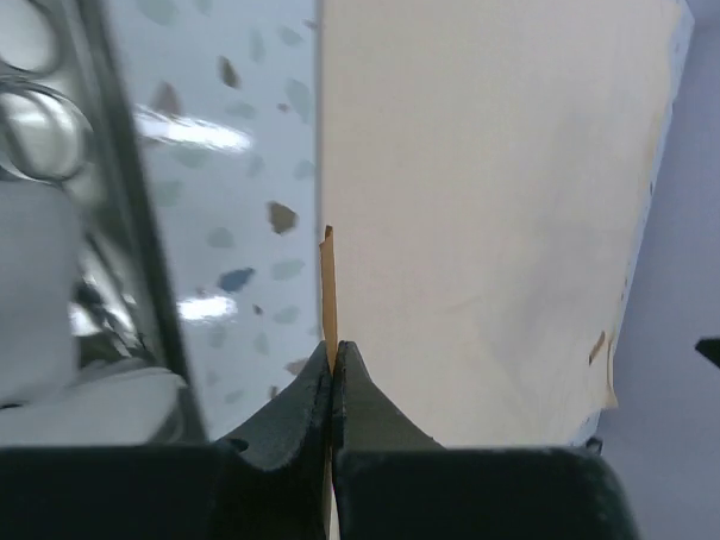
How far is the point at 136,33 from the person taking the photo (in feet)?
0.55

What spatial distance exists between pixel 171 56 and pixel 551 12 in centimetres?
33.0

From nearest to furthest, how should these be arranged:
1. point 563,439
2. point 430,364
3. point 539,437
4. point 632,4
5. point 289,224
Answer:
point 289,224 < point 430,364 < point 632,4 < point 539,437 < point 563,439

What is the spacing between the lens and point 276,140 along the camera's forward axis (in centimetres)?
22.2

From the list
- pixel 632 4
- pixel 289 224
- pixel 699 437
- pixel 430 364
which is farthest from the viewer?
pixel 699 437

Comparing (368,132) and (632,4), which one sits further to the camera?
(632,4)

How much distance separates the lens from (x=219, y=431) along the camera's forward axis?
0.770 ft

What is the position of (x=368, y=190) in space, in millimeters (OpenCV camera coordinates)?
(5, -46, 270)

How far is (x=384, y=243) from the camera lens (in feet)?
0.95

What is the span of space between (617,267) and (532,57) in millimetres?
428

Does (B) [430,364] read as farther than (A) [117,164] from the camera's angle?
Yes

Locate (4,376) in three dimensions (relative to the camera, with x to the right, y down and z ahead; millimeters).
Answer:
(-108, 32, 140)

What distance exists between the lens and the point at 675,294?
765 millimetres

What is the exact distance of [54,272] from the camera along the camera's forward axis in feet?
0.48

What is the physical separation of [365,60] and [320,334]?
0.15 metres

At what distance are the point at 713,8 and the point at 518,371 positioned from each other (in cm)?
61.5

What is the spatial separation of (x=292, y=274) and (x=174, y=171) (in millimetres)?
81

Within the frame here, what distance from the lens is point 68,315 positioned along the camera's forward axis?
15.1 cm

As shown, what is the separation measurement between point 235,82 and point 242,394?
151mm

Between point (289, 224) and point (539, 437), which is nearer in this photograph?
point (289, 224)

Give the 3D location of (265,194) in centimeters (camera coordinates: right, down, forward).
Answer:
(-4.5, -3.6, 22.4)

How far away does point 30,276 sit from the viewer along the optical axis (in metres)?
0.14

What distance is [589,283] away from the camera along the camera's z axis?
60.4 cm
